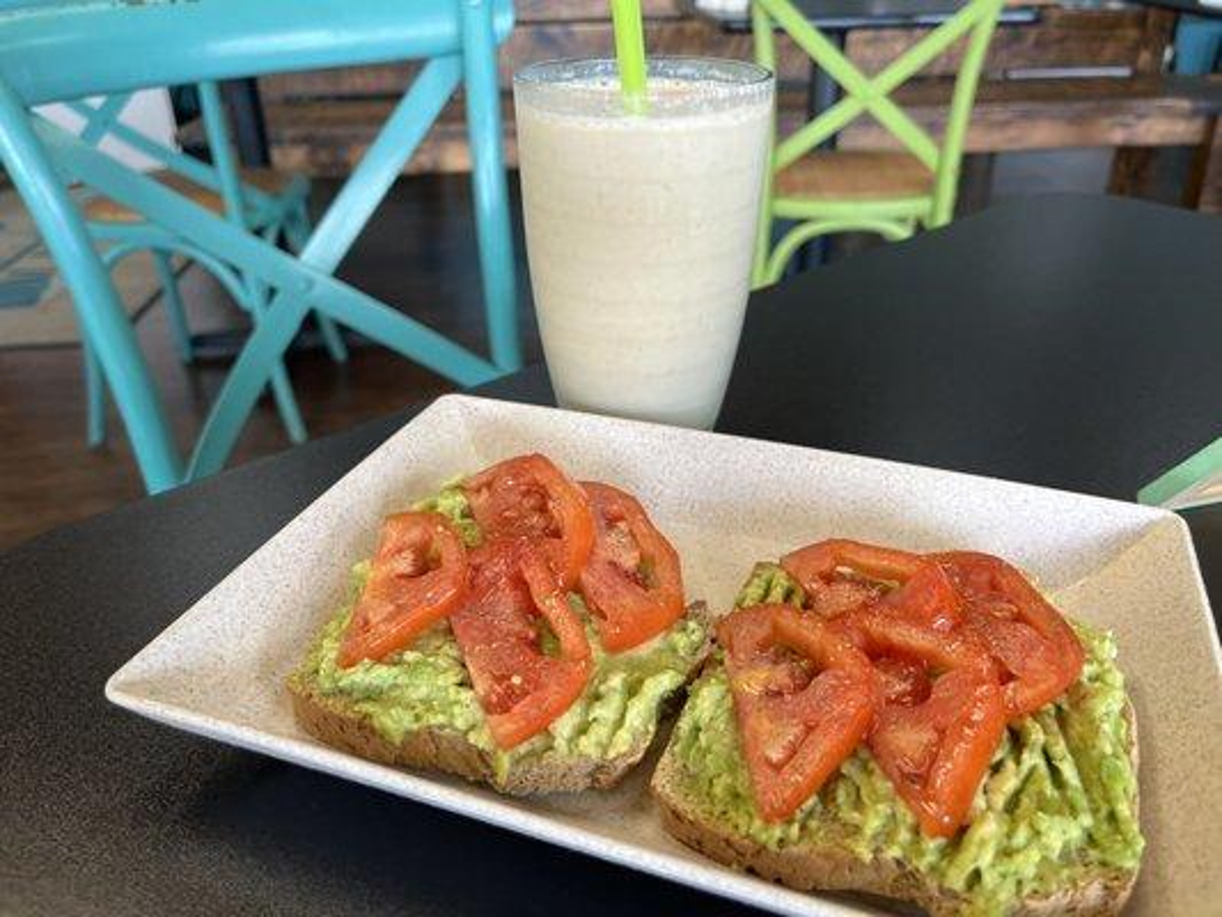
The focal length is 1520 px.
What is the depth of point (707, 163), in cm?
51.9
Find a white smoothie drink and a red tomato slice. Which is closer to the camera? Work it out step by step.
White smoothie drink: at (643, 228), depth ≈ 52.6 cm
Red tomato slice: at (934, 720), depth ≈ 40.7 cm
Comparison: 40.7 < 52.6
Closer to the camera: red tomato slice
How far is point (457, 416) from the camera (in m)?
0.579
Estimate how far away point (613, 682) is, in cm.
44.1
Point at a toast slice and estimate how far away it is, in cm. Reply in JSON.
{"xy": [533, 755], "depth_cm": 42.2}
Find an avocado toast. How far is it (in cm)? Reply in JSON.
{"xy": [455, 704], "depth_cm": 42.9}
